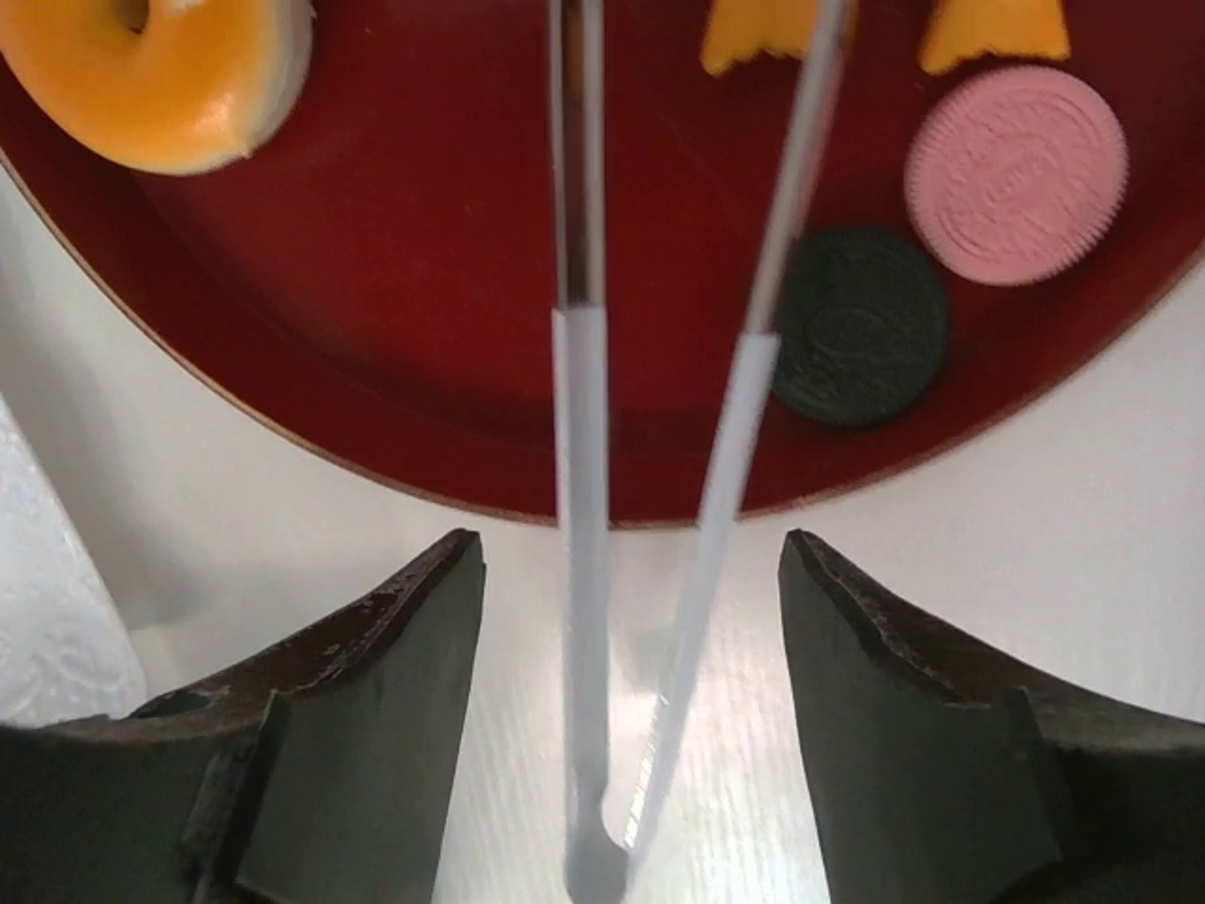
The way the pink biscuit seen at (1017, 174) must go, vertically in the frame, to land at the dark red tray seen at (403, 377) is down.
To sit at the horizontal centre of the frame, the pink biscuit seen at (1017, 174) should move left.
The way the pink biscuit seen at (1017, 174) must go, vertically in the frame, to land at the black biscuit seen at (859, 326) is down.
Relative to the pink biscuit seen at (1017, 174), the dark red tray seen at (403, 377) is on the left in the image.
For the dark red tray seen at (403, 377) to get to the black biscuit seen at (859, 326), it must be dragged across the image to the right.
